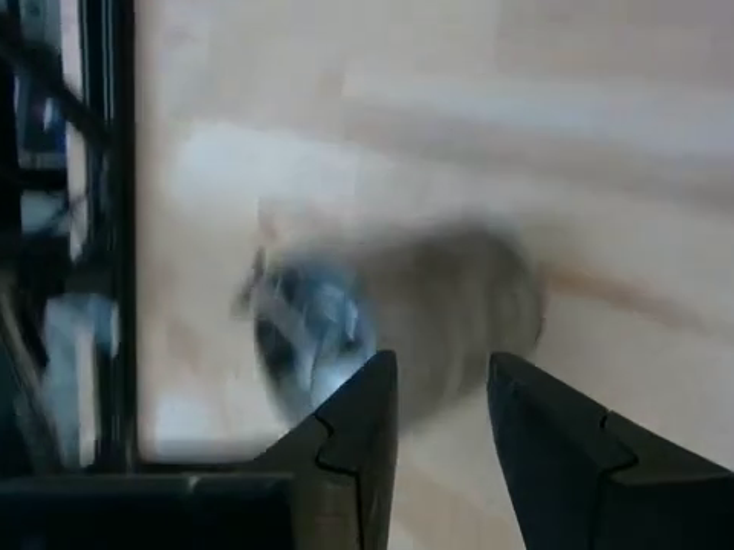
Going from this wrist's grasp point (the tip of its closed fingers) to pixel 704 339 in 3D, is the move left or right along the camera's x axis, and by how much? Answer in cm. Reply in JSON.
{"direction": "right", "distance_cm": 11.8}

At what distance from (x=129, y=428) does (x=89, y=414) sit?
8.5cm

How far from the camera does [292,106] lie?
0.337 m

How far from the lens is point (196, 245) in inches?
17.56

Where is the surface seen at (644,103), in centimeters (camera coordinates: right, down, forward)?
(11.1, -6.9, 19.2)

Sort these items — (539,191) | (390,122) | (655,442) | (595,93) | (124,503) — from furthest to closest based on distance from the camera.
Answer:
1. (390,122)
2. (539,191)
3. (595,93)
4. (655,442)
5. (124,503)

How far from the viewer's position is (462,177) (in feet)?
0.833

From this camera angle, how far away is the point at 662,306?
0.197 metres

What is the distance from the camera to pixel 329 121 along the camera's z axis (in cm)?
31.5

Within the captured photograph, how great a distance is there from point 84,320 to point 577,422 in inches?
25.09

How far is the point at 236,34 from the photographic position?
0.370 m

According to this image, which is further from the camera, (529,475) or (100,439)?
(100,439)

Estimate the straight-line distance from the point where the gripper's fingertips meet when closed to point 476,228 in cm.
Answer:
15.5

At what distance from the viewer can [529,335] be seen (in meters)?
0.236

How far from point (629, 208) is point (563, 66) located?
6.9 cm

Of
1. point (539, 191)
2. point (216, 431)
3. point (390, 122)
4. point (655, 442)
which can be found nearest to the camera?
point (655, 442)

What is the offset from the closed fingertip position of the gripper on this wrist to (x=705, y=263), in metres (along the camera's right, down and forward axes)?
(0.116, -0.025, 0.076)

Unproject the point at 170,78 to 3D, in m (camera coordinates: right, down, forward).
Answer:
(-0.171, -0.171, 0.441)

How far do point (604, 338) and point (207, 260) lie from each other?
333mm

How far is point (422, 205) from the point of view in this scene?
0.899ft

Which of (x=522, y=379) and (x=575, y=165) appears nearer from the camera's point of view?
(x=522, y=379)

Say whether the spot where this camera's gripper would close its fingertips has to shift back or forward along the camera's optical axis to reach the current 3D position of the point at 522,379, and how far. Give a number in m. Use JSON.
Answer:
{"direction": "back", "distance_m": 0.022}

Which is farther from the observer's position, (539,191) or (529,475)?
(539,191)

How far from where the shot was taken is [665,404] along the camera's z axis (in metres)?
0.201

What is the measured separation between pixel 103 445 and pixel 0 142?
426 millimetres

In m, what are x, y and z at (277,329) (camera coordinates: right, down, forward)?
(-0.031, 0.019, 0.174)

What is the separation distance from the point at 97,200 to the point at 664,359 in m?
0.535
